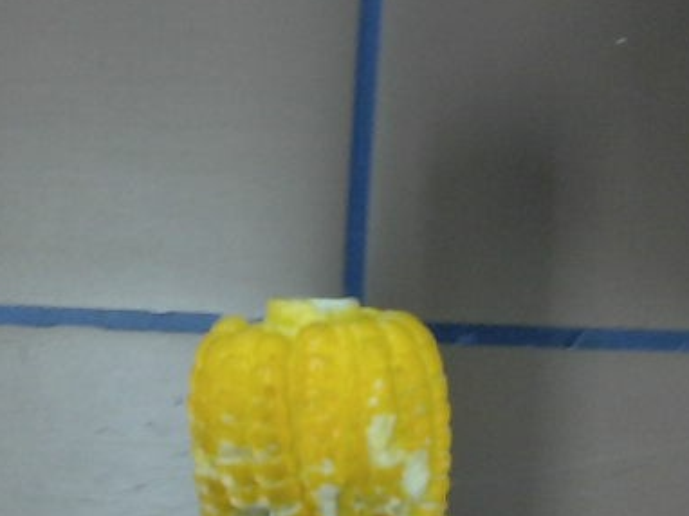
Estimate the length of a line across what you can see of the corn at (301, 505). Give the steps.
True size ≈ 4.6 cm
Opposite edges: (201, 505), (444, 505)
Apparent size = 444 - 201 = 243 px
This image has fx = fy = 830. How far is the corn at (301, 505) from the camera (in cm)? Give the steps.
Distance from the camera = focal length * true size / apparent size = 830 * 4.6 / 243 = 15.7 cm
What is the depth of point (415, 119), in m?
0.376
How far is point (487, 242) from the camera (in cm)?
37.7
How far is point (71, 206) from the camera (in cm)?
39.6
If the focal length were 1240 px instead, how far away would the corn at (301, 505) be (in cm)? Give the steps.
Distance from the camera = focal length * true size / apparent size = 1240 * 4.6 / 243 = 23.5 cm
